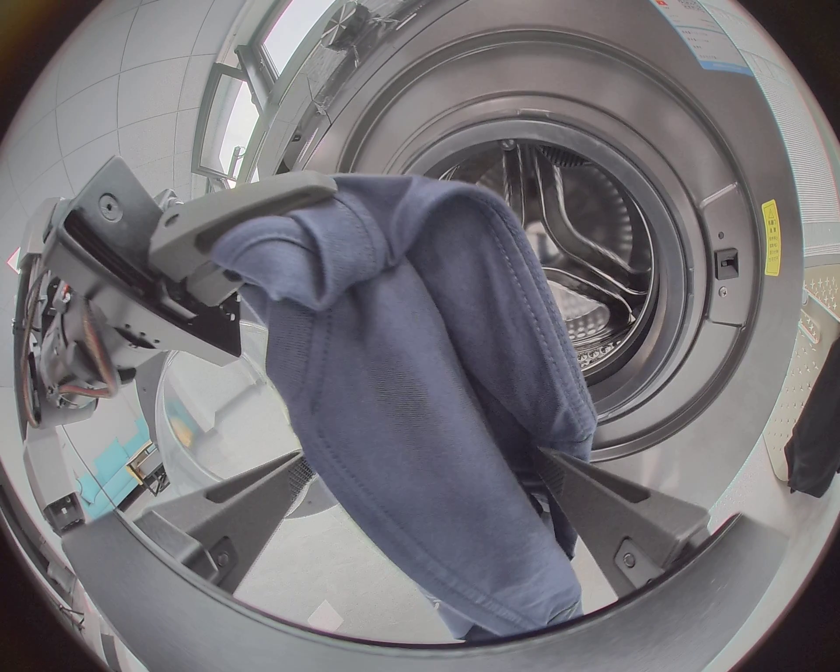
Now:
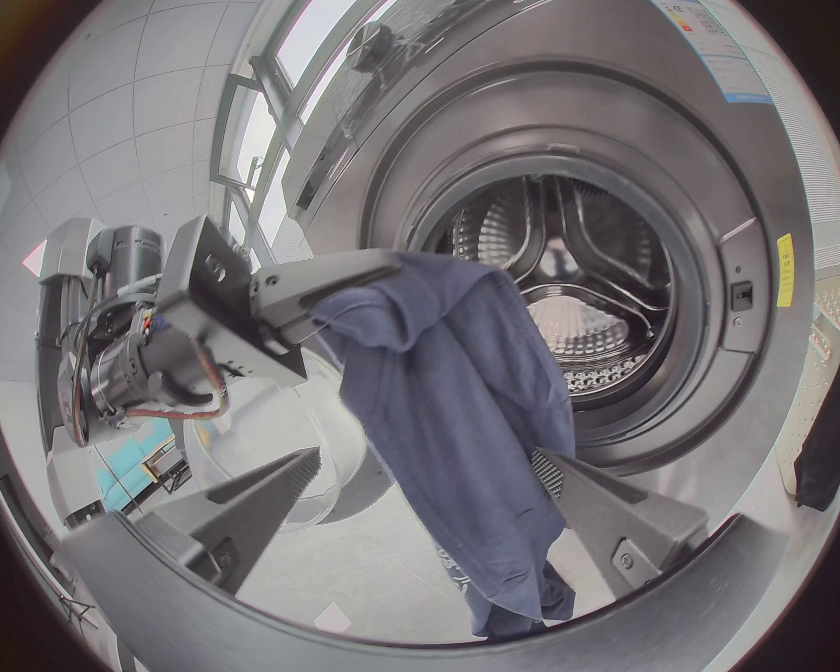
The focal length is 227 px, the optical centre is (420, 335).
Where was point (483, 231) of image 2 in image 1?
hidden
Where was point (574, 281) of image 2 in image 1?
[554, 265]
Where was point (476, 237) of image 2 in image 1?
hidden
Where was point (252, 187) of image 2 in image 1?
[234, 177]
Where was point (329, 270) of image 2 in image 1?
moved
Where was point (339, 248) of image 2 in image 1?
hidden
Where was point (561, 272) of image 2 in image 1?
[542, 256]
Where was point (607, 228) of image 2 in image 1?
[587, 212]
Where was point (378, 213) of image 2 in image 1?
hidden
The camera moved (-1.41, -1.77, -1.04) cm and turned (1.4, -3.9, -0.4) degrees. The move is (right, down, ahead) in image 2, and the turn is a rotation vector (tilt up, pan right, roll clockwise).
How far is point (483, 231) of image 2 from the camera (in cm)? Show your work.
In image 1: hidden, so can't triangulate
Depth by eye ≈ 45.7 cm
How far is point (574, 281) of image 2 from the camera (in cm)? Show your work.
In image 1: (554, 265)
Lens distortion: too large to triangulate
Depth by eye ≈ 38.7 cm
